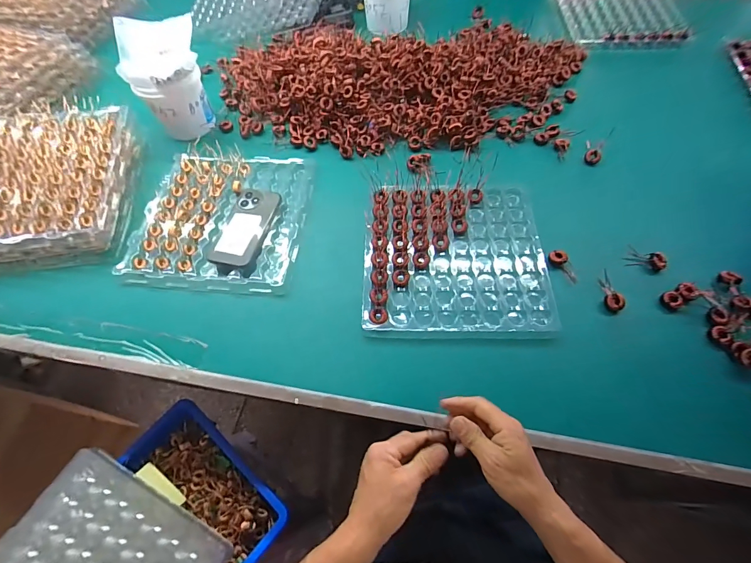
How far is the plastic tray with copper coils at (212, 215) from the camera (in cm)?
65.8
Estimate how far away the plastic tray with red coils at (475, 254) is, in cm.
58.3
